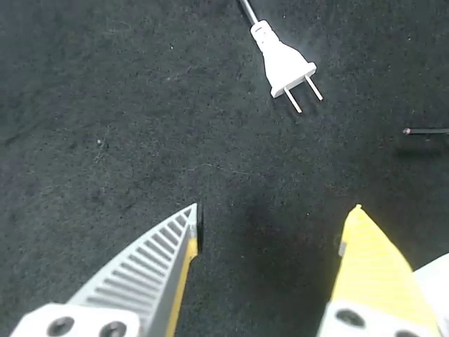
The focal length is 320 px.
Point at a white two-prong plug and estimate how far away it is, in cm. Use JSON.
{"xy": [287, 69], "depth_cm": 16.4}
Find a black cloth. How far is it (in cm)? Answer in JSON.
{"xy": [141, 114], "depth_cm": 16.9}
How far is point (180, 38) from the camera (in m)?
0.17
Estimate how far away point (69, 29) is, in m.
0.17
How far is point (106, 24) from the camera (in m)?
0.17
